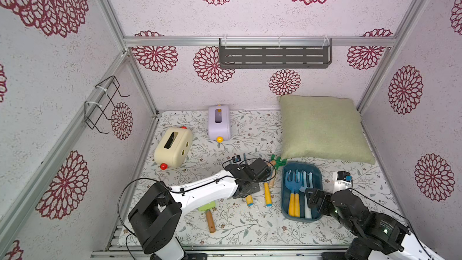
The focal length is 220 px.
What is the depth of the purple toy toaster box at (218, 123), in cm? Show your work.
Actual size ≈ 11.0 cm
Edges: (207, 123), (229, 123)
Size in pixels = 229 - 207 = 22 px
Distance = focal length * actual size / size in pixels = 220 * 11.0 / 22 = 110.0 cm
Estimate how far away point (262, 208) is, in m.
0.892
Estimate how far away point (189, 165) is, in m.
1.017
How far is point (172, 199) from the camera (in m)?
0.464
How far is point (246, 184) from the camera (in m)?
0.603
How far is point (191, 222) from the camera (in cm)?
85.5
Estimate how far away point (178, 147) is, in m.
0.959
